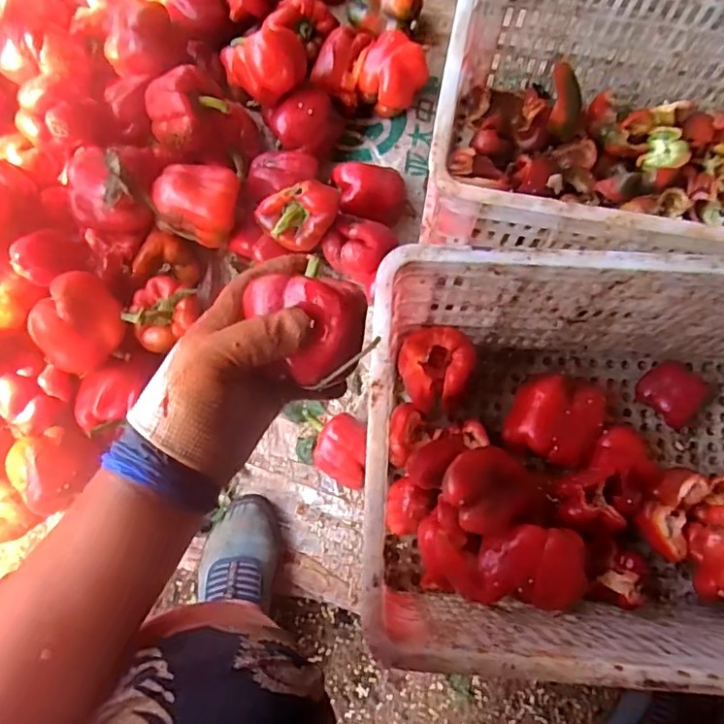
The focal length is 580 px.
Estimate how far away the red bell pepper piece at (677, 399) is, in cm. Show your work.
Opposite edges: (645, 373), (697, 414)
True span ≈ 8.5 cm
Span in pixels = √((697 − 645)² + (414 − 373)²) = 66 px
Distance = focal length × true span ÷ span in pixels = 580 × 8.5 ÷ 66 = 74.7 cm
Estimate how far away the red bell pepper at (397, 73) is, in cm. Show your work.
Opposite edges: (391, 29), (391, 117)
True span ≈ 12.7 cm
Span in pixels = 117 − 29 = 88 px
Distance = focal length × true span ÷ span in pixels = 580 × 12.7 ÷ 88 = 83.7 cm
